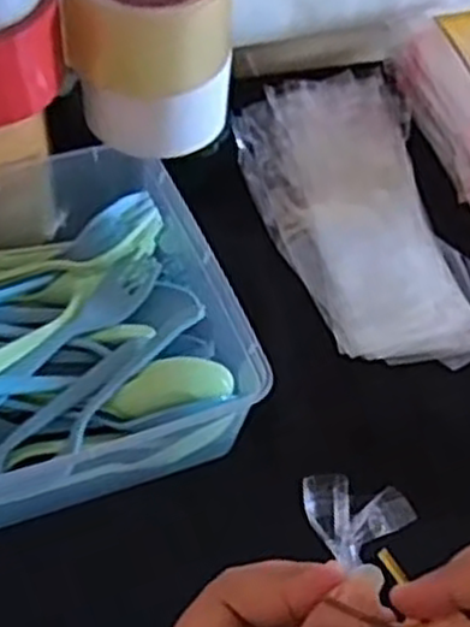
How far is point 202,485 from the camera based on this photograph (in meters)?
0.520

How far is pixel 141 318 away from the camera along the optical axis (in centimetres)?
50.5

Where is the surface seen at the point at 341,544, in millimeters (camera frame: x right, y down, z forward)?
(37, 80, 297)

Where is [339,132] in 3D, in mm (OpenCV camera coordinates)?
(71, -119, 637)

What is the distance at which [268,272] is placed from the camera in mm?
567

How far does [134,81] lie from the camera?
0.535 meters

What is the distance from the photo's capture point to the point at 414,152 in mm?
644

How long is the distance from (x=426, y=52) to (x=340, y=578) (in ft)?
1.476

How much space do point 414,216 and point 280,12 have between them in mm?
173

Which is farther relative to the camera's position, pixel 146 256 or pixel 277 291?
pixel 277 291

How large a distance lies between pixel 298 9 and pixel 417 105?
10.7 centimetres

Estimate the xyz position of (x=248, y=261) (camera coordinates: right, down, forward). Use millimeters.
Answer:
(8, -30, 566)

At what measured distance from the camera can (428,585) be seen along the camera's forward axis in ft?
0.948

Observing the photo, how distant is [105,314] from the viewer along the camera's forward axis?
0.499 metres

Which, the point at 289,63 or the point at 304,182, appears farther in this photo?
the point at 289,63

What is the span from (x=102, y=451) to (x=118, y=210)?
0.140m

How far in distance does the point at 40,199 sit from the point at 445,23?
0.302 metres

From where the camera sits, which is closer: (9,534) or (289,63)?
(9,534)

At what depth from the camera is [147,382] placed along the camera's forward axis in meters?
0.466

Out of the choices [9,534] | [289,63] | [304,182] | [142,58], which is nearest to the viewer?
[9,534]

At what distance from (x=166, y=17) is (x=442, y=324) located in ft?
0.785

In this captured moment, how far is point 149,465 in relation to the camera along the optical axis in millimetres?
464

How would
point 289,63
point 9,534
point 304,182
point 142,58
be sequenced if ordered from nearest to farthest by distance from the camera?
1. point 9,534
2. point 142,58
3. point 304,182
4. point 289,63
